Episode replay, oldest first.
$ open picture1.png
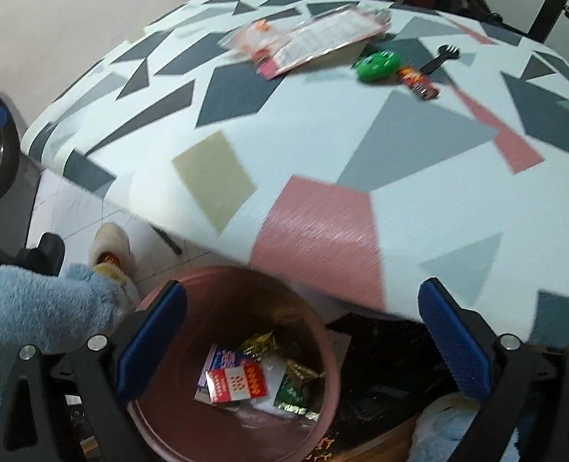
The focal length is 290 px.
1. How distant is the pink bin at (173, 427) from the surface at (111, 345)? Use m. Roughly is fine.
Around 0.39 meters.
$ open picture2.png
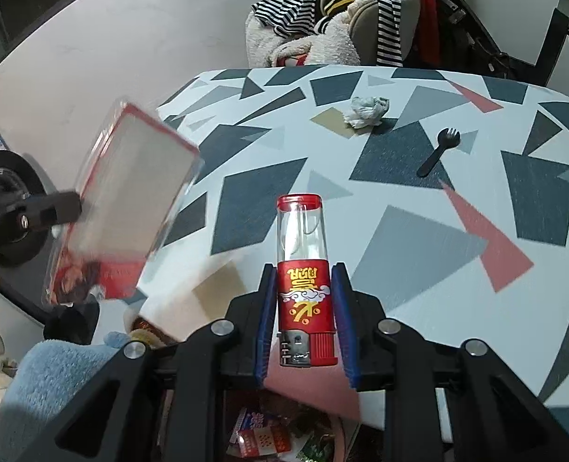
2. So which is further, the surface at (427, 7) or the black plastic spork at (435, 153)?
The surface at (427, 7).
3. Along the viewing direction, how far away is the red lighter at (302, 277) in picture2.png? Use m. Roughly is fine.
Around 0.12 meters.
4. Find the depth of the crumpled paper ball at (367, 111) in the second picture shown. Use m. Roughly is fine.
Around 0.34 meters.
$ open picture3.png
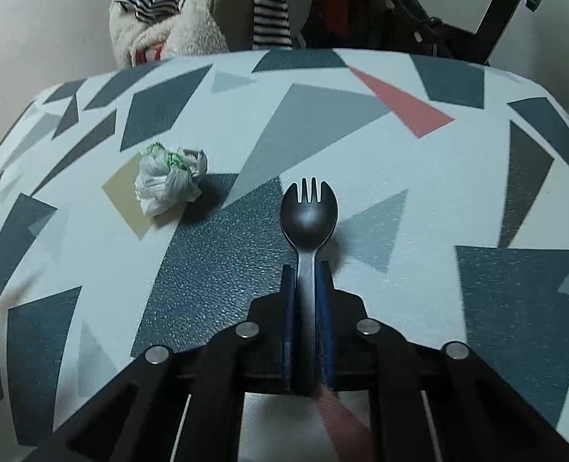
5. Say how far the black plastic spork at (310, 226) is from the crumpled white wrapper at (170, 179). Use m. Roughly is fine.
Around 0.09 meters.
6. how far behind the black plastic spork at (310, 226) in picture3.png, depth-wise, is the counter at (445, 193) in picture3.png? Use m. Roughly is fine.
Around 0.04 meters.
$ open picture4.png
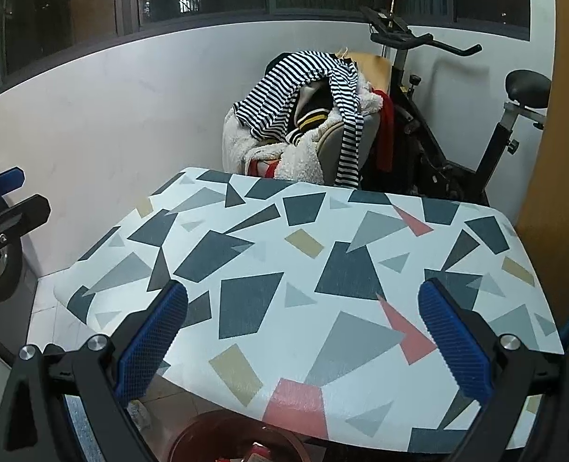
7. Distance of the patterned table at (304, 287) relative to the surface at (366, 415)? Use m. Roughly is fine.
Around 0.24 meters.
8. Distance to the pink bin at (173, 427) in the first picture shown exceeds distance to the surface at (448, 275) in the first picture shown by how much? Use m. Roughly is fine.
Around 0.19 meters.
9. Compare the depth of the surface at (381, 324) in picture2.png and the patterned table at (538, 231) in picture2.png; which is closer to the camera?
The surface at (381, 324) in picture2.png.
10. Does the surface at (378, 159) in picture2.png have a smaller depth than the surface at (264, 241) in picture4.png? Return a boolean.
True
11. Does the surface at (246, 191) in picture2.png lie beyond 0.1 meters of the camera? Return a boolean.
True
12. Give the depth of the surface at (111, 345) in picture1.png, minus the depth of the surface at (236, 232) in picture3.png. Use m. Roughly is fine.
-0.11 meters.
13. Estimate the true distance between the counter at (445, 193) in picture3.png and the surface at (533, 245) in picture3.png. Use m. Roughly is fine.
Around 0.08 meters.
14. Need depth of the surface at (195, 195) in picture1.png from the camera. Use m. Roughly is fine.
Around 0.20 meters.
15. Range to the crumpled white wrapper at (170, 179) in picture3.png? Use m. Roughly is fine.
Around 0.16 meters.
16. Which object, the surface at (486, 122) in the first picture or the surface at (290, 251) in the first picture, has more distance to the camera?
The surface at (486, 122) in the first picture.
